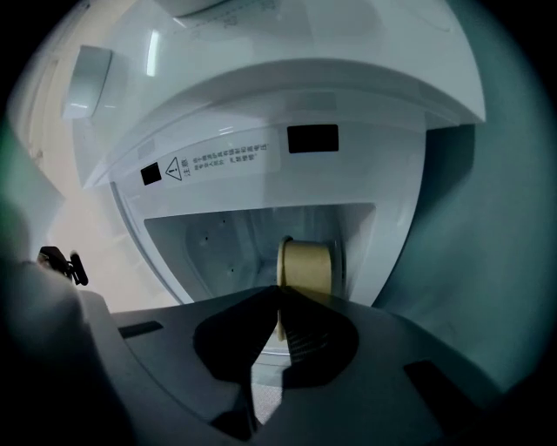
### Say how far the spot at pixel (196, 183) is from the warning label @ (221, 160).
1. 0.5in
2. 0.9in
2

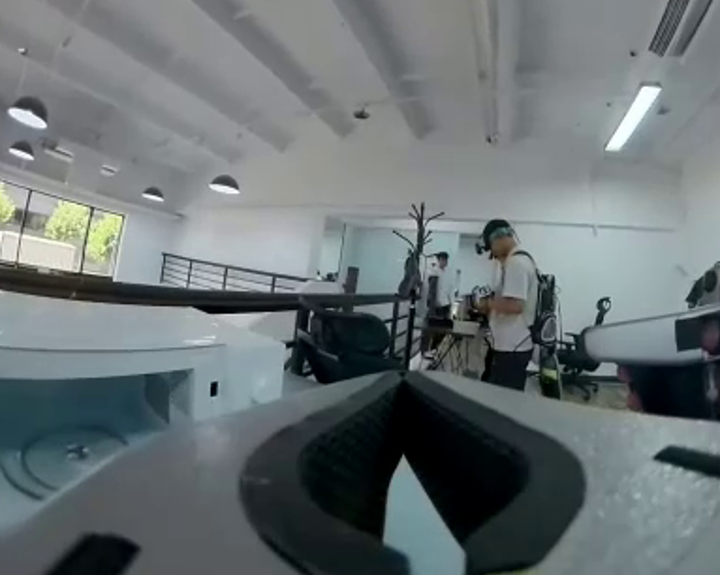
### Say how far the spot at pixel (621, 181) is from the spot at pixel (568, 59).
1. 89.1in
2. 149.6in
1

